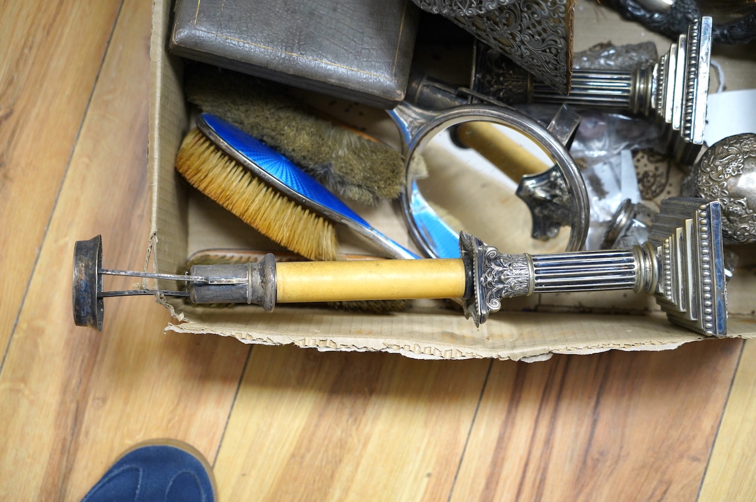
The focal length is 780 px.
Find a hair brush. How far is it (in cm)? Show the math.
Location: (269, 193)
Edge pixels: (185, 140), (417, 256)
Size in the image = √((417 − 185)² + (256 − 140)²) = 259 px
Actual size ≈ 17.2 cm
Depth = focal length × actual size ÷ size in the image = 780 × 17.2 ÷ 259 = 51.8 cm
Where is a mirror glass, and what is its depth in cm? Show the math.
Location: (483, 189)
Edge pixels: (409, 163), (568, 219)
Size in the image = √((568 − 409)² + (219 − 163)²) = 169 px
Actual size ≈ 11.7 cm
Depth = focal length × actual size ÷ size in the image = 780 × 11.7 ÷ 169 = 54.0 cm
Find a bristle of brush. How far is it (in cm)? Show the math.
Location: (301, 135)
Edge pixels: (187, 73), (401, 189)
Size in the image = √((401 − 187)² + (189 − 73)²) = 243 px
Actual size ≈ 16.5 cm
Depth = focal length × actual size ÷ size in the image = 780 × 16.5 ÷ 243 = 53.0 cm
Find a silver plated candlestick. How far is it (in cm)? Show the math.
Location: (472, 274)
Edge pixels: (72, 288), (721, 266)
Size in the image = √((721 − 72)² + (288 − 266)²) = 649 px
Actual size ≈ 38.3 cm
Depth = focal length × actual size ÷ size in the image = 780 × 38.3 ÷ 649 = 46.0 cm
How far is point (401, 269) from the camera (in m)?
0.459
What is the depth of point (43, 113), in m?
0.562
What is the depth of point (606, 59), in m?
0.546
